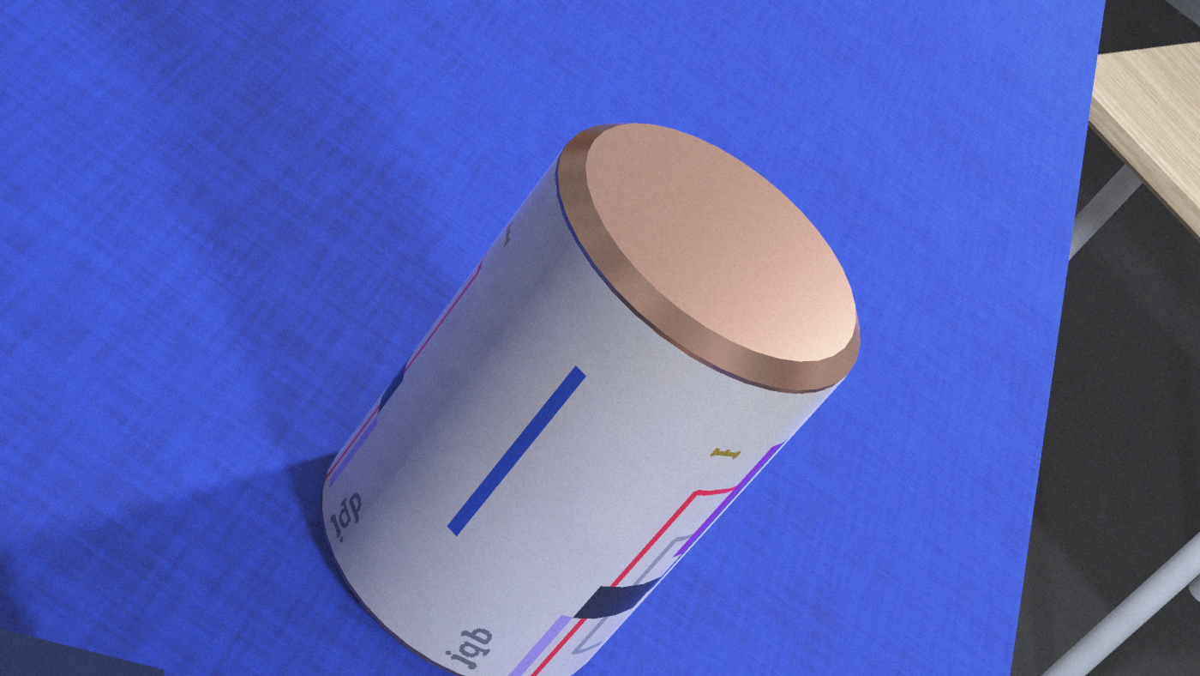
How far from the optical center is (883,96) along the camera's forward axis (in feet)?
2.674

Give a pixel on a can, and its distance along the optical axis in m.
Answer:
(587,404), 0.429 m

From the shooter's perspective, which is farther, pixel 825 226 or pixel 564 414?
pixel 825 226

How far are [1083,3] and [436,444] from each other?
0.639 metres

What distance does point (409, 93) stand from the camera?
24.92 inches

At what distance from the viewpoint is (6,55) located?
0.542m

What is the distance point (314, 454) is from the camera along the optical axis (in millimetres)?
503

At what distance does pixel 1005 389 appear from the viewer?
2.328ft

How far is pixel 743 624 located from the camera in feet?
1.798

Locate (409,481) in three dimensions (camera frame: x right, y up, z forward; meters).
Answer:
(-0.040, -0.030, 0.458)

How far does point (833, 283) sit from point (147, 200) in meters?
0.177

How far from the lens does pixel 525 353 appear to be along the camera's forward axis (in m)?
0.433

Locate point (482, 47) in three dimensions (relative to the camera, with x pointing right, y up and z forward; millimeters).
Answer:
(-36, 89, 675)

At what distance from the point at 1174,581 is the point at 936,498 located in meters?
1.463

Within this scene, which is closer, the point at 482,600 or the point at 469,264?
the point at 482,600

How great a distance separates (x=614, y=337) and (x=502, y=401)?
0.031m

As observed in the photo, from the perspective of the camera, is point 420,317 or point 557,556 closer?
point 557,556

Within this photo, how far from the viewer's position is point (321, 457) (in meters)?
0.504
